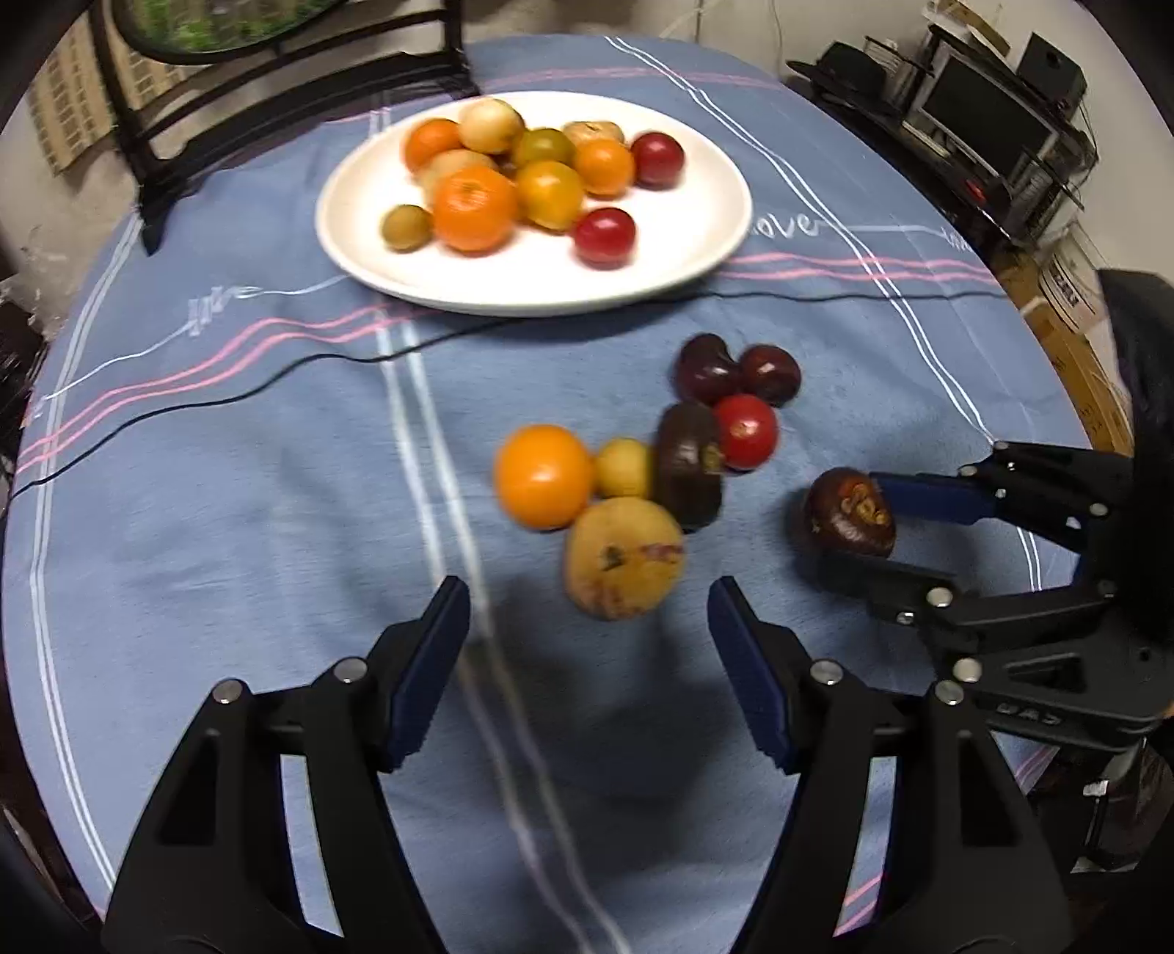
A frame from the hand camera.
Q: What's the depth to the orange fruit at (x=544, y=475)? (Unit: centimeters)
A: 14.8 cm, roughly.
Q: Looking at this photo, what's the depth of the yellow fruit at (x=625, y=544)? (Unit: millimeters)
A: That's 140 mm.
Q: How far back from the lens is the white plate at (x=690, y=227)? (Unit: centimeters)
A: Approximately 23.3 cm.
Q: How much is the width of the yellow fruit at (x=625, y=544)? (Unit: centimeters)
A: The yellow fruit at (x=625, y=544): about 3.9 cm.
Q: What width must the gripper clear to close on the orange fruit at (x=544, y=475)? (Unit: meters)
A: I'd estimate 0.034 m.
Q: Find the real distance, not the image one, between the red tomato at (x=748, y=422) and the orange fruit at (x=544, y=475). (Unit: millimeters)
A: They're about 81 mm apart.
